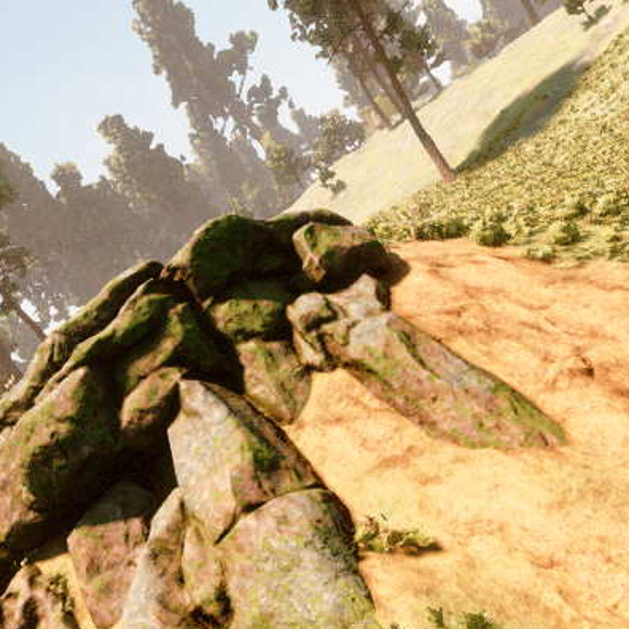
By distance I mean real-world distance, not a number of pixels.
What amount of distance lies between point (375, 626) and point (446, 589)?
101cm

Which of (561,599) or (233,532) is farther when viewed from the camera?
(233,532)

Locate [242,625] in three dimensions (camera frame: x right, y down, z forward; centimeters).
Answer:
(-86, 370, 579)

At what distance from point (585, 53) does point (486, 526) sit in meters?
35.8

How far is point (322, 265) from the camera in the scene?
9648 mm

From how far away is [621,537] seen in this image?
5.60m

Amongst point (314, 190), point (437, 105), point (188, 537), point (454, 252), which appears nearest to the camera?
point (188, 537)

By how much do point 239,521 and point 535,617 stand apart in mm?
3433

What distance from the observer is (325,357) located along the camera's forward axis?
28.3ft

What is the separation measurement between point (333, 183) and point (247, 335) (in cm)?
5511

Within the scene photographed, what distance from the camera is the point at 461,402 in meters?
7.39

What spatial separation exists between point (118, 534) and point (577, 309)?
859 centimetres

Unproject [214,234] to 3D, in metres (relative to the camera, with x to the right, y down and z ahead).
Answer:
(-1.89, -1.44, 9.37)

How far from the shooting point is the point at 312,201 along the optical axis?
203 ft

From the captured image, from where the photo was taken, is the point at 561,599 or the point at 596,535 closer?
the point at 561,599

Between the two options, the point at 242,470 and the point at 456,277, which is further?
the point at 456,277

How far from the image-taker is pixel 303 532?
5893 millimetres

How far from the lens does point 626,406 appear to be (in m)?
7.23

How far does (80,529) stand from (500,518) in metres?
6.96

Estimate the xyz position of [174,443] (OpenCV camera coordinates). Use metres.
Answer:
(-2.44, 2.24, 8.46)

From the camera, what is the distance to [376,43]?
34654mm

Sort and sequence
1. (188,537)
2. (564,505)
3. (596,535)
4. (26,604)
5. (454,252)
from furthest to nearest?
1. (454,252)
2. (26,604)
3. (188,537)
4. (564,505)
5. (596,535)

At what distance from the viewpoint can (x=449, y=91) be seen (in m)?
53.9
